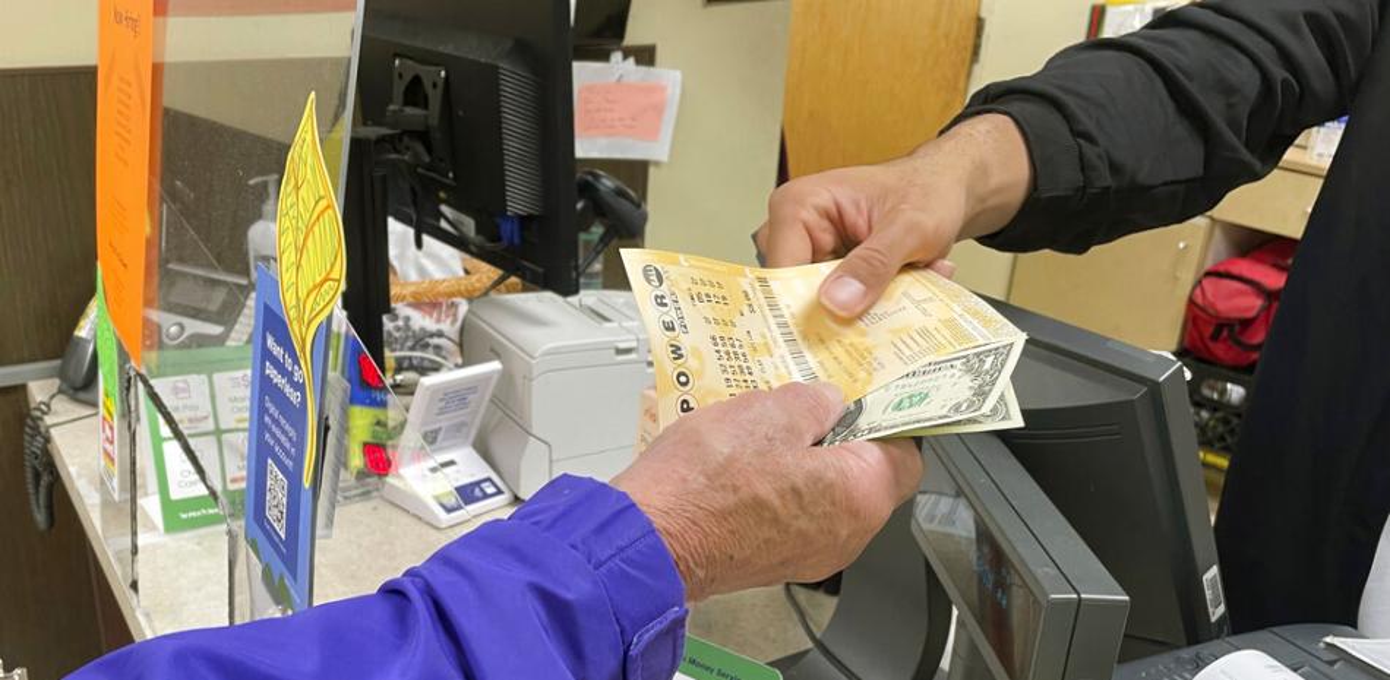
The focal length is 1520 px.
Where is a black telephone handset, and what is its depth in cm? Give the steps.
Location: (81, 360)
Edges: (76, 399), (94, 297)
Apparent size = sqrt((94 - 76)^2 + (399 - 297)^2) = 104 px
Real size ≈ 11.1 cm
Depth = focal length * real size / apparent size = 1520 * 11.1 / 104 = 162.2 cm
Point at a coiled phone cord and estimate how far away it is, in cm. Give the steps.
Location: (38, 464)
Edges: (38, 402), (41, 530)
Apparent size = sqrt((41 - 38)^2 + (530 - 402)^2) = 128 px
Real size ≈ 13.3 cm
Depth = focal length * real size / apparent size = 1520 * 13.3 / 128 = 157.9 cm
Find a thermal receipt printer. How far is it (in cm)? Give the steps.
Location: (559, 383)
Edges: (556, 476), (562, 297)
Apparent size = sqrt((562 - 556)^2 + (476 - 297)^2) = 179 px
Real size ≈ 17.4 cm
Depth = focal length * real size / apparent size = 1520 * 17.4 / 179 = 147.8 cm
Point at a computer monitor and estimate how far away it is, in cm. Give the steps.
Location: (1121, 473)
Edges: (1045, 318), (1197, 642)
Apparent size = sqrt((1197 - 1045)^2 + (642 - 318)^2) = 358 px
Real size ≈ 24.2 cm
Depth = focal length * real size / apparent size = 1520 * 24.2 / 358 = 102.7 cm
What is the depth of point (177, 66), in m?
1.128
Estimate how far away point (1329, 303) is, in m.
1.237
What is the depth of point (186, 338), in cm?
119.1
